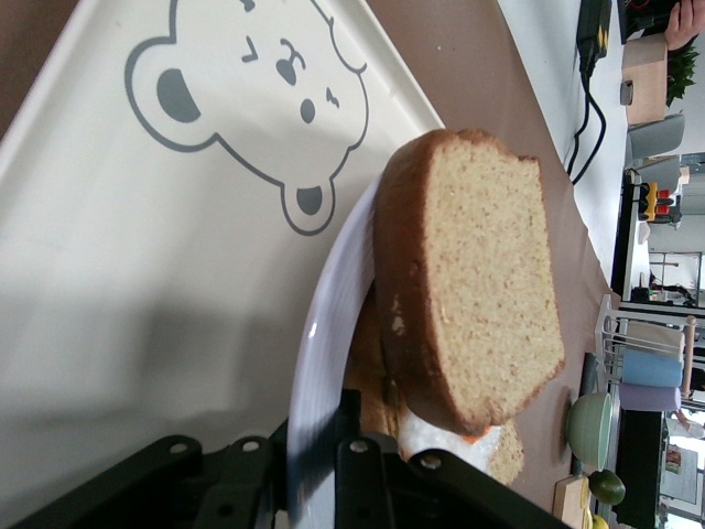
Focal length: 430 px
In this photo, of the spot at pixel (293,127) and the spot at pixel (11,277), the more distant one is the spot at pixel (293,127).
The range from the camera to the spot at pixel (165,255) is 0.140 m.
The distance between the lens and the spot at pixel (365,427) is 0.161 m.
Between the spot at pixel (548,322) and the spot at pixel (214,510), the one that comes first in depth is the spot at pixel (214,510).
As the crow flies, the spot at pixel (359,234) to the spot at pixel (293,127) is 0.069 m.
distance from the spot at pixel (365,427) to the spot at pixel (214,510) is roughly 0.081 m
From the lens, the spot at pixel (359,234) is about 0.143 m away.
